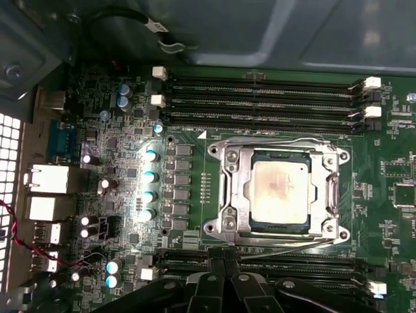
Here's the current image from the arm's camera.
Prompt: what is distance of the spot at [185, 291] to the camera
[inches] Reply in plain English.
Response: That's 4.1 inches.

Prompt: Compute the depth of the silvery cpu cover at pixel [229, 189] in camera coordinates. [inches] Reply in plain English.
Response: Roughly 7.1 inches.

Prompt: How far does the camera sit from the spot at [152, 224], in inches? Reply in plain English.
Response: It's roughly 7.2 inches from the lens.

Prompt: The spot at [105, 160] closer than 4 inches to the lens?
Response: no

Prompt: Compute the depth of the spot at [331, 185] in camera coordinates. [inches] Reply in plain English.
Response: Roughly 7.0 inches from the viewpoint.

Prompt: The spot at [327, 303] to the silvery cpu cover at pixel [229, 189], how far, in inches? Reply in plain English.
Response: Best guess: 3.8 inches.

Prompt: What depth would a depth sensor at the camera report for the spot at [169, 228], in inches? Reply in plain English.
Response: Approximately 7.2 inches.

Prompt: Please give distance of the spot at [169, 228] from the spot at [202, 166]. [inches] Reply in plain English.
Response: I get 2.0 inches.

